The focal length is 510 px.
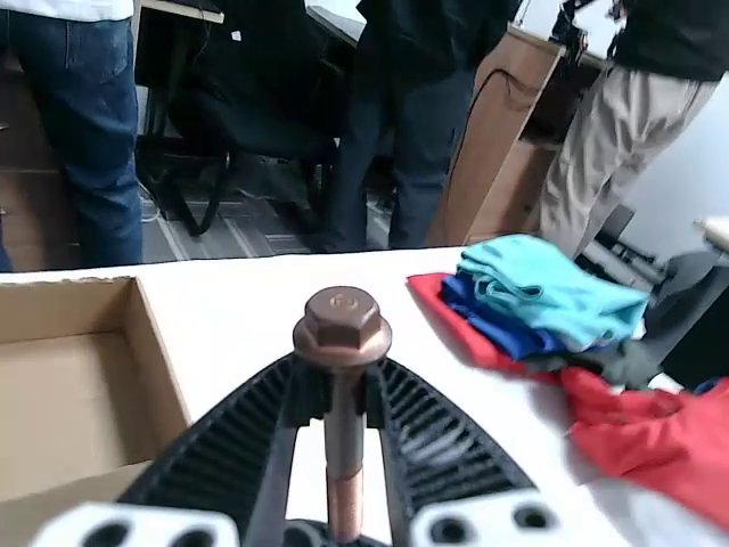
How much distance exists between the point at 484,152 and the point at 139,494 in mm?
1896

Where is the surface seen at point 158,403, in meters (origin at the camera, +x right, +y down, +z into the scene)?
(-0.134, 0.085, 0.338)

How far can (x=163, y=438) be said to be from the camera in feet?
1.088

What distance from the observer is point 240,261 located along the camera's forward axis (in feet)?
1.786

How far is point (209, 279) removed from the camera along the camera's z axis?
1.649 ft

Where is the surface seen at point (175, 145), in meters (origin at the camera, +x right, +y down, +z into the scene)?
(-0.749, -0.508, 2.052)

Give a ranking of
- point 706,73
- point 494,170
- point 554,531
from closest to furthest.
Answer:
1. point 554,531
2. point 706,73
3. point 494,170

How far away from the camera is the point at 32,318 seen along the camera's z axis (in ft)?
1.204

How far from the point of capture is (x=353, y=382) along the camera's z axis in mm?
124

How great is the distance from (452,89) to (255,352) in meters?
1.175

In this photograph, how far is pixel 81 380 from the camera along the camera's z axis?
365mm

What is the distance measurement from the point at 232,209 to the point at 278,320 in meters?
1.650

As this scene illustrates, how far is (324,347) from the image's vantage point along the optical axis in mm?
121

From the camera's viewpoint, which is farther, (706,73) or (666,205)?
(666,205)

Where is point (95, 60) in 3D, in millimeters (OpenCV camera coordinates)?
(-450, -354, 861)

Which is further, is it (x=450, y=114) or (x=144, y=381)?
(x=450, y=114)

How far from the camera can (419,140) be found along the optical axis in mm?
1499

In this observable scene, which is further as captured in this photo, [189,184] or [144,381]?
[189,184]

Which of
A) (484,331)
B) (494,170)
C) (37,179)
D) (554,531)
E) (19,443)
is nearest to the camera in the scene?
(554,531)

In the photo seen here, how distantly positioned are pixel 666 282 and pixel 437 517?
2.488 meters

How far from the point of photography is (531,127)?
75.77 inches

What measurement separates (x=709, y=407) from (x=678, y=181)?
6.910 feet

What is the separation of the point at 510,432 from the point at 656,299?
2.136 metres
